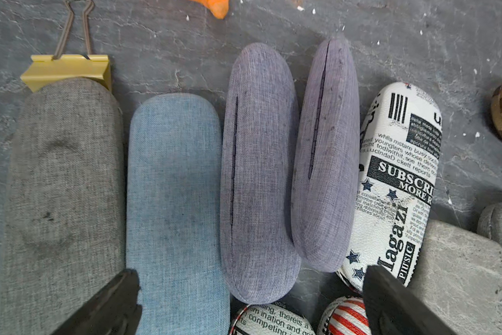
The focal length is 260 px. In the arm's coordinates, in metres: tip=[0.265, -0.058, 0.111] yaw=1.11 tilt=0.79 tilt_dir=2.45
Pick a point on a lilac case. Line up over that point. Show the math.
Lilac case: at (256, 176)
Where the gripper would land: (232, 265)
Error right in the picture ~ 0.013 m
Error up in the picture ~ 0.046 m
Picture right, in the arm's axes = (cos(yaw), sin(yaw)) = (cos(1.11), sin(1.11)) = (0.445, 0.896)
Picture up, in the arm's axes = (-sin(yaw), cos(yaw)) = (-0.896, 0.445)
Move = error right * picture right + error up * picture up = 0.013 * (0.445, 0.896) + 0.046 * (-0.896, 0.445) = (-0.035, 0.032) m
Target = tip + move = (0.265, -0.058) + (-0.035, 0.032) = (0.230, -0.026) m
Distance to move = sqrt((-0.035)**2 + 0.032**2) = 0.047 m
Lined up already (within 0.02 m)? 0.047 >= 0.02, so no
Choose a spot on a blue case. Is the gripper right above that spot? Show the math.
Blue case: at (175, 219)
Where the gripper would land: (232, 265)
Error right in the picture ~ -0.033 m
Error up in the picture ~ 0.024 m
Picture right, in the arm's axes = (cos(yaw), sin(yaw)) = (cos(1.11), sin(1.11)) = (0.445, 0.896)
Picture up, in the arm's axes = (-sin(yaw), cos(yaw)) = (-0.896, 0.445)
Move = error right * picture right + error up * picture up = -0.033 * (0.445, 0.896) + 0.024 * (-0.896, 0.445) = (-0.036, -0.019) m
Target = tip + move = (0.265, -0.058) + (-0.036, -0.019) = (0.229, -0.077) m
Distance to move = sqrt((-0.036)**2 + (-0.019)**2) = 0.041 m
Lined up (within 0.02 m)? 0.041 >= 0.02, so no
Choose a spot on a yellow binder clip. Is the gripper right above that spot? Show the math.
Yellow binder clip: at (70, 66)
Where the gripper would land: (232, 265)
Error right in the picture ~ -0.115 m
Error up in the picture ~ 0.125 m
Picture right, in the arm's axes = (cos(yaw), sin(yaw)) = (cos(1.11), sin(1.11)) = (0.445, 0.896)
Picture up, in the arm's axes = (-sin(yaw), cos(yaw)) = (-0.896, 0.445)
Move = error right * picture right + error up * picture up = -0.115 * (0.445, 0.896) + 0.125 * (-0.896, 0.445) = (-0.163, -0.047) m
Target = tip + move = (0.265, -0.058) + (-0.163, -0.047) = (0.102, -0.105) m
Distance to move = sqrt((-0.163)**2 + (-0.047)**2) = 0.170 m
Lined up (within 0.02 m)? 0.170 >= 0.02, so no
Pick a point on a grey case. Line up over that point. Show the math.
Grey case: at (63, 200)
Where the gripper would land: (232, 265)
Error right in the picture ~ -0.097 m
Error up in the picture ~ 0.034 m
Picture right, in the arm's axes = (cos(yaw), sin(yaw)) = (cos(1.11), sin(1.11)) = (0.445, 0.896)
Picture up, in the arm's axes = (-sin(yaw), cos(yaw)) = (-0.896, 0.445)
Move = error right * picture right + error up * picture up = -0.097 * (0.445, 0.896) + 0.034 * (-0.896, 0.445) = (-0.074, -0.072) m
Target = tip + move = (0.265, -0.058) + (-0.074, -0.072) = (0.191, -0.130) m
Distance to move = sqrt((-0.074)**2 + (-0.072)**2) = 0.103 m
Lined up already (within 0.02 m)? 0.103 >= 0.02, so no
